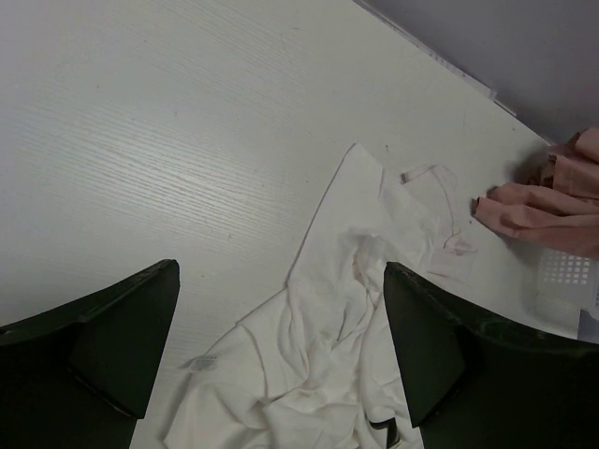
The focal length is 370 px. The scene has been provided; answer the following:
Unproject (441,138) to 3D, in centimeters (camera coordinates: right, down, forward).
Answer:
(23.1, -13.9, 56.8)

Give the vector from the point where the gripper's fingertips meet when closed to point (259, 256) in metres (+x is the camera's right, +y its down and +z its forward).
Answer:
(-0.033, 0.017, 0.279)

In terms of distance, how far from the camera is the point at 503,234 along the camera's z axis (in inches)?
25.09

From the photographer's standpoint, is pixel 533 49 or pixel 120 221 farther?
pixel 533 49

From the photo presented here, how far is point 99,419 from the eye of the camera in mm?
91

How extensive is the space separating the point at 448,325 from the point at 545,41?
1.982 feet

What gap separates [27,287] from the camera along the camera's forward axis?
32.6 cm

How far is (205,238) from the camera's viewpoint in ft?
1.311

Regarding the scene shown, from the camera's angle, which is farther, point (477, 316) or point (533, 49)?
point (533, 49)

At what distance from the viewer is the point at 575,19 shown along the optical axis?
1.532 ft

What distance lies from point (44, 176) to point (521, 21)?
1.986 ft

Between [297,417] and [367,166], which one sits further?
[367,166]

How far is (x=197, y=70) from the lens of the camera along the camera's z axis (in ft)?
1.300

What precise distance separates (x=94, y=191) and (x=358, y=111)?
0.338 m

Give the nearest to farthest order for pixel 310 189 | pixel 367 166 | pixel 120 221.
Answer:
1. pixel 120 221
2. pixel 310 189
3. pixel 367 166

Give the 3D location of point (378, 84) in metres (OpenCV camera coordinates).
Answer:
(0.120, -0.200, 0.511)

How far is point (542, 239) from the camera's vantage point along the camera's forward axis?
587 mm

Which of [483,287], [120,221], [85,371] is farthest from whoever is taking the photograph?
[483,287]

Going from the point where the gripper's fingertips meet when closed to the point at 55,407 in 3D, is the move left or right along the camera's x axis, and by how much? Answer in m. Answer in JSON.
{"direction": "left", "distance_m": 0.043}

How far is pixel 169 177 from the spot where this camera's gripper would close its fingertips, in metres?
0.272

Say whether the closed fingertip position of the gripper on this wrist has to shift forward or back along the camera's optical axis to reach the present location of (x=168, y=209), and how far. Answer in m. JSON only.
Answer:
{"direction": "forward", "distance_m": 0.232}

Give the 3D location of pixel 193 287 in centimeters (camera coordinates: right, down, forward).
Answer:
(-10.6, 6.4, 39.4)

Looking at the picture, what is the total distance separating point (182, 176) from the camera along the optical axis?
389mm

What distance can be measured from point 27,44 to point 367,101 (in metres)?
0.383

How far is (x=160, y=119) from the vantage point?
1.242ft

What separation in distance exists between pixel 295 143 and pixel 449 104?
0.957 feet

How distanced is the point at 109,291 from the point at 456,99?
61.5cm
